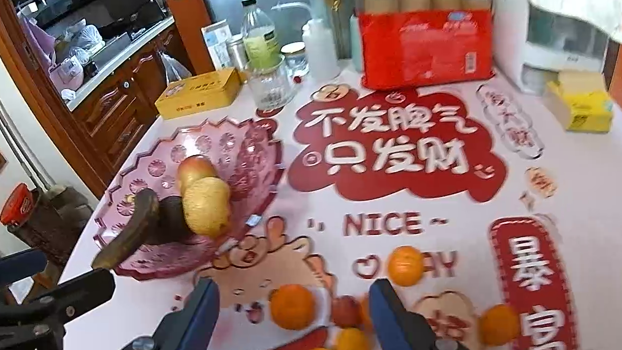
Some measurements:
1. Is the breadth of the orange seen at (291, 301) smaller than 100mm? Return a boolean.
True
2. Any idea how far the yellow tissue box seen at (216, 89) is from the orange seen at (291, 301)? Use a full sentence.
The orange seen at (291, 301) lies at a distance from the yellow tissue box seen at (216, 89) of about 481mm.
3. Which is more close to camera, the yellow tissue box seen at (216, 89) or the orange seen at (291, 301)? Use a full sentence.
Of the yellow tissue box seen at (216, 89) and the orange seen at (291, 301), the camera is closer to the orange.
4. What depth does the camera see the red package seen at (435, 46) at? Use a full sentence.
The depth of the red package seen at (435, 46) is 455mm.
